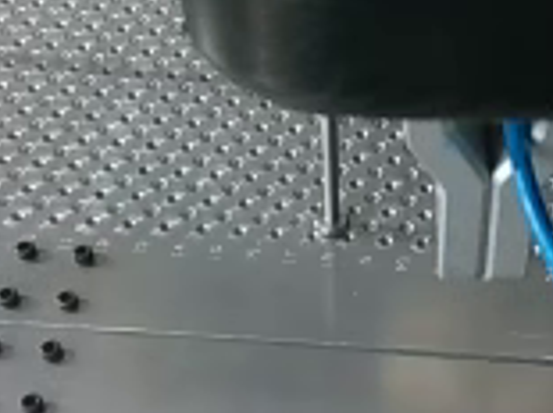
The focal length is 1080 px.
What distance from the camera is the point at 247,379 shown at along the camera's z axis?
53.4cm

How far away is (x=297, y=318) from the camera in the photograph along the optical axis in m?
0.556

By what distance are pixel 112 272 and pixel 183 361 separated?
0.070 meters

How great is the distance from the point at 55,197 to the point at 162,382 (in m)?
0.140

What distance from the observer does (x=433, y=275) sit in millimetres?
567

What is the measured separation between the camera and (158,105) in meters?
0.663

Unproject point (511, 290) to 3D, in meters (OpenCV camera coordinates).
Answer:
(0.123, 0.044, 0.558)

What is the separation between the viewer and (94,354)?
1.802ft

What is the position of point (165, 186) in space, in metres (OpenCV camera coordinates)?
(-0.062, -0.011, 0.620)

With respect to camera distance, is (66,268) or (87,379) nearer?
(87,379)

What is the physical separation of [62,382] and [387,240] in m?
0.181

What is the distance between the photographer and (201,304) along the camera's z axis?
56.5 centimetres

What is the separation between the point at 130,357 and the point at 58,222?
0.330ft

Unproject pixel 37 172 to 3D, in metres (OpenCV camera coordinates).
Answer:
(-0.134, -0.019, 0.632)

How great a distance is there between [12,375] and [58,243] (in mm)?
82

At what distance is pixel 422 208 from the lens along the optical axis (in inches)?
23.55

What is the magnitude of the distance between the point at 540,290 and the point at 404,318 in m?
0.074

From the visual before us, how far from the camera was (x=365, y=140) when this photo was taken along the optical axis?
25.03 inches

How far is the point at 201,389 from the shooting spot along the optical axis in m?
0.532
